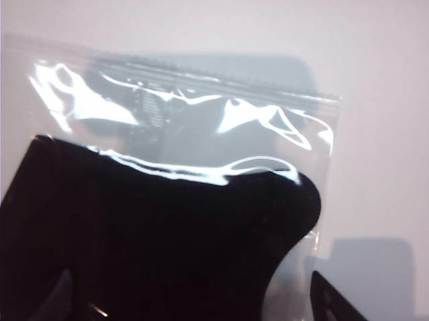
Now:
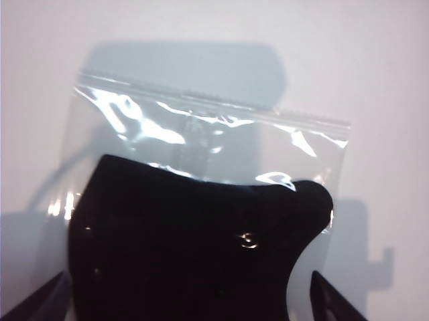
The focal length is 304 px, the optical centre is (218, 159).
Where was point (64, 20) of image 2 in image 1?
out of view
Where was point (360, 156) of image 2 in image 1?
out of view
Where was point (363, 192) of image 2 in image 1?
out of view
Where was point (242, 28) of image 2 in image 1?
out of view
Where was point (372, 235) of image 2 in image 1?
out of view
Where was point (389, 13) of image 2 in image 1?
out of view
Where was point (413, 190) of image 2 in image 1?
out of view
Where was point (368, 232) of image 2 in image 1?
out of view
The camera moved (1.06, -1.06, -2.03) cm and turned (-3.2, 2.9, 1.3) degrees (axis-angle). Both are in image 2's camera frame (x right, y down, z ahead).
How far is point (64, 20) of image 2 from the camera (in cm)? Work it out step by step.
In image 1: out of view, so can't triangulate
Depth ≈ 12.2 cm
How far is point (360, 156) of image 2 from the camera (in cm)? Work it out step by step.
In image 1: out of view, so can't triangulate
Depth ≈ 13.9 cm
